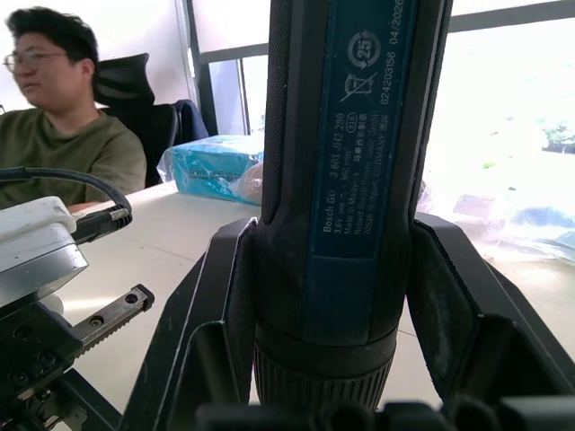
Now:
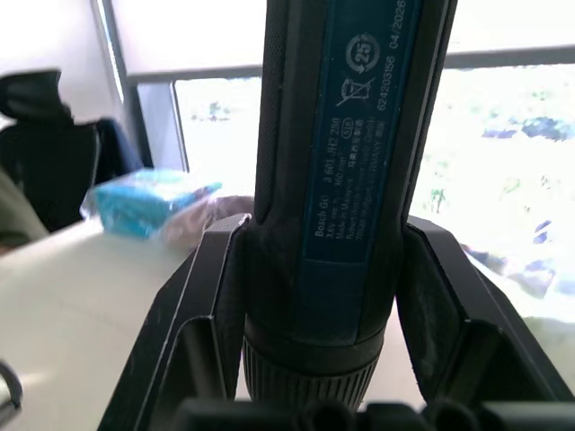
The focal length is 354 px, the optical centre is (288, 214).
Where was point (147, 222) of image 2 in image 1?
[225, 176]
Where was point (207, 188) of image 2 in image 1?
hidden
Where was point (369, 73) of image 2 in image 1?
on the gripper
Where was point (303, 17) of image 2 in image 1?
on the gripper
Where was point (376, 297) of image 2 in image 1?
on the gripper
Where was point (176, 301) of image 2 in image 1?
on the gripper
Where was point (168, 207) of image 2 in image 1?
[248, 159]
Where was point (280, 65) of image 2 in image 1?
on the gripper
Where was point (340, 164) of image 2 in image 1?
moved
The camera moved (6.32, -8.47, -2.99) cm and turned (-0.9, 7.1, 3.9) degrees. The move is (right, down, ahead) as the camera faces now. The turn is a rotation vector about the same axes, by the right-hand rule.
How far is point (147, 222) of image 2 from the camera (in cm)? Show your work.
In image 1: (225, 176)
Lens distortion: small
With the camera's turn undone = (225, 176) rotated by (0.9, -7.1, -3.9) degrees = (176, 175)
Parallax in y = 175 - 222 = -47 px
Pixels from centre = 175 - 214 = -39 px
Depth = (focal length * move down - pixels from centre * move ahead) / parallax = (354 * (-8.47) - (-39) * (-2.99)) / (-47) = (-2998.38 - 116.61) / (-47) = -3114.99 / (-47) = 66.3 cm
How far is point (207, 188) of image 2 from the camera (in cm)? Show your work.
In image 1: hidden, so can't triangulate
Depth by eye ≈ 69.6 cm
